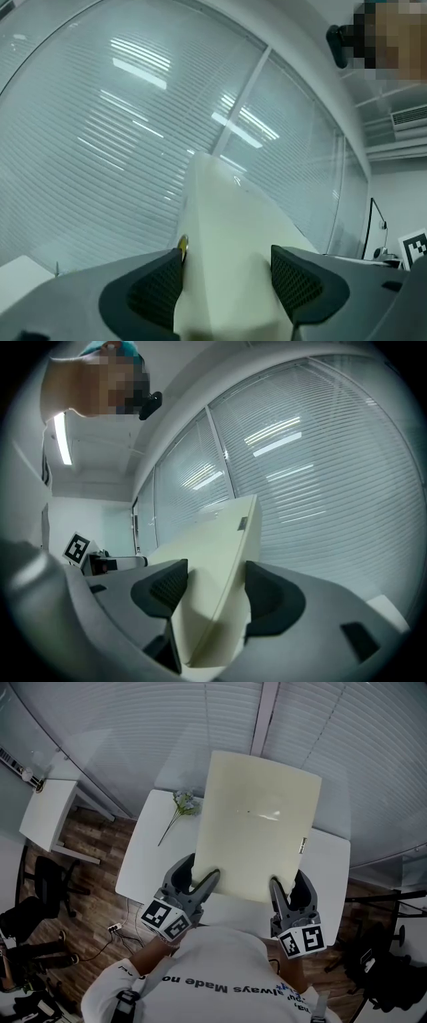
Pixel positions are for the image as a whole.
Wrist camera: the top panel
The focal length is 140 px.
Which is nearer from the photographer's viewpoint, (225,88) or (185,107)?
(185,107)

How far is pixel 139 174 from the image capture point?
17.05 inches

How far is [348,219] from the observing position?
38.00 inches

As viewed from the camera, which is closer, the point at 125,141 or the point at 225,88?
the point at 125,141

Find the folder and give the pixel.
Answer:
(228, 267)

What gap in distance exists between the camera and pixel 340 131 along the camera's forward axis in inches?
40.44

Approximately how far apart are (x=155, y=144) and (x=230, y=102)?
0.38 meters

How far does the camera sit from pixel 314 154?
2.657 feet

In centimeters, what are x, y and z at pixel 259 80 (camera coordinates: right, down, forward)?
(25.8, -52.8, 70.5)

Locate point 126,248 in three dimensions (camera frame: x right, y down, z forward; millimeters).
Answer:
(-295, 257, 382)

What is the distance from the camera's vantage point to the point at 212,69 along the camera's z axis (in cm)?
59.0

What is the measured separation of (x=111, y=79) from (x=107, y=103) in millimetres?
114

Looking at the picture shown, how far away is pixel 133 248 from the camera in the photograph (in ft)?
1.28

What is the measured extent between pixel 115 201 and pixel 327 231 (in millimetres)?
1279

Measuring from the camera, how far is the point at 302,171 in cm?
73.7

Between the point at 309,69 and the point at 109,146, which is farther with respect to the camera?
the point at 309,69

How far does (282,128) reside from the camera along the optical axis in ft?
2.35

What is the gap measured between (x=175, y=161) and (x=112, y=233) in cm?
32.3
